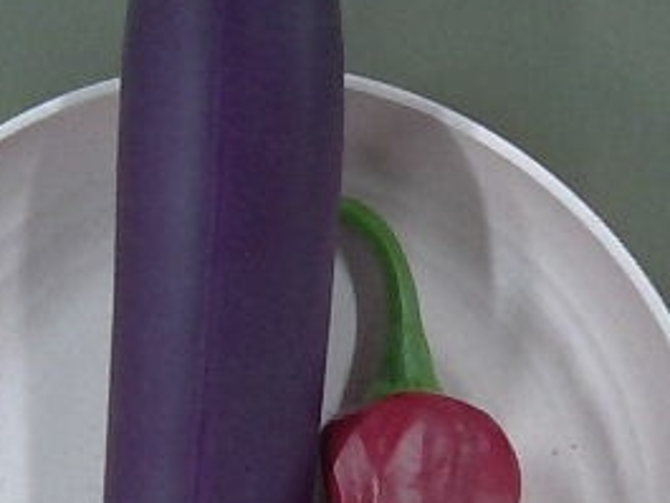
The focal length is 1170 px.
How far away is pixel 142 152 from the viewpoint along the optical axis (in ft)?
0.676

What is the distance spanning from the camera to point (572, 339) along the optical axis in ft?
0.809

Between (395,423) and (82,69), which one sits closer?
(395,423)

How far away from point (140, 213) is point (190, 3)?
36 mm

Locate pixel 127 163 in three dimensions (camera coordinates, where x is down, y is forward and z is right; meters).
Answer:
(-0.015, 0.210, -0.036)

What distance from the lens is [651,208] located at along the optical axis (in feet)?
0.841

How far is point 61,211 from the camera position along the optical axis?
262 millimetres

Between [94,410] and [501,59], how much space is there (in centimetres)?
12.1

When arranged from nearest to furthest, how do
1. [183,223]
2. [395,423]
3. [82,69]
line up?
[183,223]
[395,423]
[82,69]

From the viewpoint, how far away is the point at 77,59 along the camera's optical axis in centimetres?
27.8

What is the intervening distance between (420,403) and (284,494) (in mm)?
33

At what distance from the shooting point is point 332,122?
8.36 inches

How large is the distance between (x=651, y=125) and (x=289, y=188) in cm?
9.5

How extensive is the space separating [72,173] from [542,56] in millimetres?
105

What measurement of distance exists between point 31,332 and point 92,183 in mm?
37

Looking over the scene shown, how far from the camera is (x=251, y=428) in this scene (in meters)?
0.209

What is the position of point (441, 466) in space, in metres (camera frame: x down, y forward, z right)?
(0.041, 0.222, 0.020)

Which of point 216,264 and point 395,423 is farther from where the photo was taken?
point 395,423

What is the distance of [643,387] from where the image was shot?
23.7 cm

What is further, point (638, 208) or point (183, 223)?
point (638, 208)

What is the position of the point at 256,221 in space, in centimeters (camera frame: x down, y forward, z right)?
(-0.5, 20.4, -1.3)

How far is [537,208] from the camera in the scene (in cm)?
23.6

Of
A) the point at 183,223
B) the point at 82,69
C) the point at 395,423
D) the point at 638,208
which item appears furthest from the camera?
the point at 82,69
